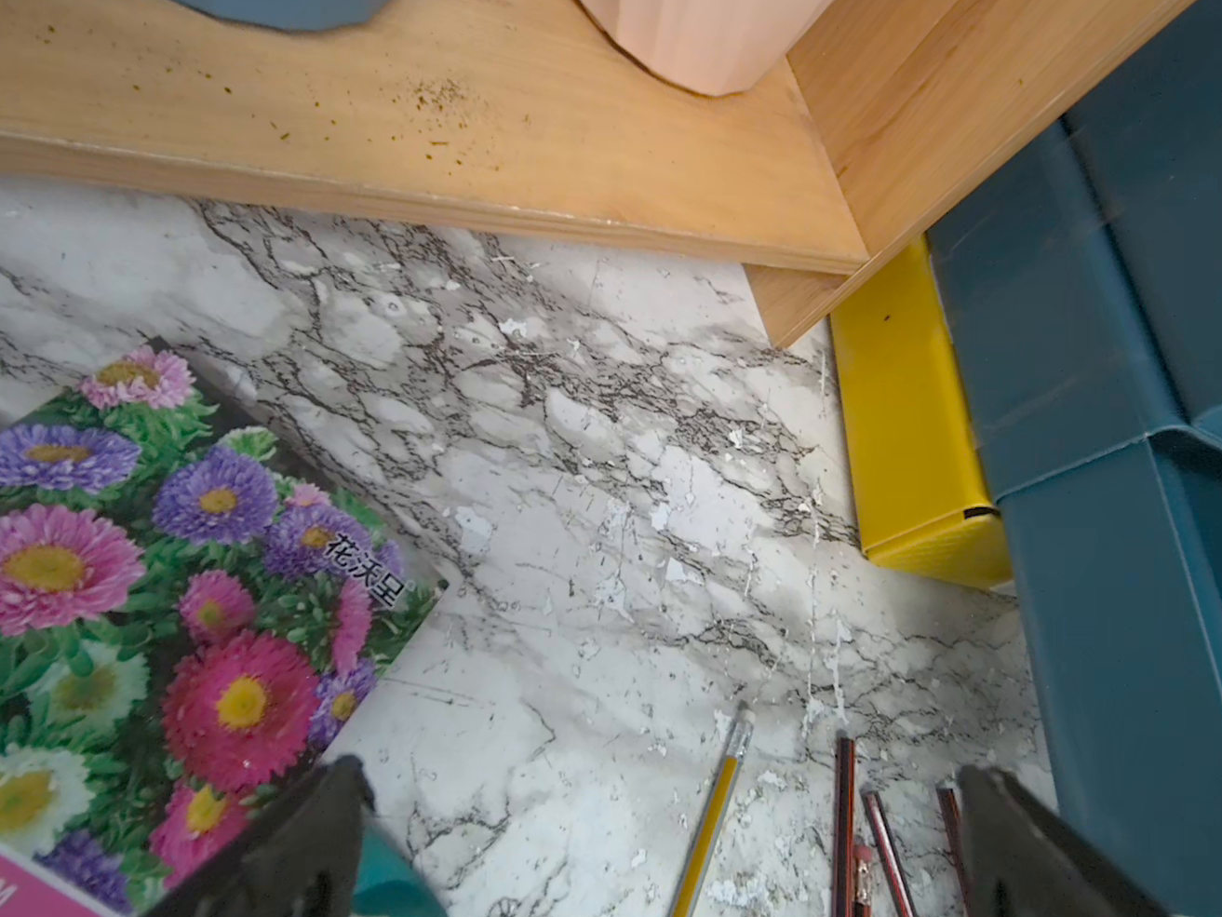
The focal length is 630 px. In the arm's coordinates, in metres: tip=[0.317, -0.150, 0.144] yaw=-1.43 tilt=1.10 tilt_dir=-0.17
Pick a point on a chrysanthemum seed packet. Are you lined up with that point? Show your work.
Chrysanthemum seed packet: at (46, 607)
Where the gripper would land, going straight down: (436, 819)
Gap right in the picture ≈ -0.104 m
Gap up in the picture ≈ 0.040 m
Picture right, in the arm's axes = (cos(yaw), sin(yaw)) = (cos(-1.43), sin(-1.43)) = (0.140, -0.990)
Picture up, in the arm's axes = (-sin(yaw), cos(yaw)) = (0.990, 0.140)
Move = gap right × picture right + gap up × picture up = -0.104 × (0.140, -0.990) + 0.040 × (0.990, 0.140) = (0.025, 0.109) m
Goal = tip + move = (0.317, -0.150) + (0.025, 0.109) = (0.342, -0.041) m
Distance to move = √(0.025² + 0.109²) = 0.112 m
Lined up (within 0.02 m)? 0.112 ≥ 0.02, so no
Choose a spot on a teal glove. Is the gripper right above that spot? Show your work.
Teal glove: at (403, 916)
Where the gripper would land, going straight down: (436, 819)
Gap right in the picture ≈ -0.008 m
Gap up in the picture ≈ -0.021 m
Picture right, in the arm's axes = (cos(yaw), sin(yaw)) = (cos(-1.43), sin(-1.43)) = (0.140, -0.990)
Picture up, in the arm's axes = (-sin(yaw), cos(yaw)) = (0.990, 0.140)
Move = gap right × picture right + gap up × picture up = -0.008 × (0.140, -0.990) + (-0.021) × (0.990, 0.140) = (-0.022, 0.005) m
Goal = tip + move = (0.317, -0.150) + (-0.022, 0.005) = (0.295, -0.145) m
Distance to move = √((-0.022)² + 0.005²) = 0.023 m
Lined up (within 0.02 m)? 0.023 ≥ 0.02, so no
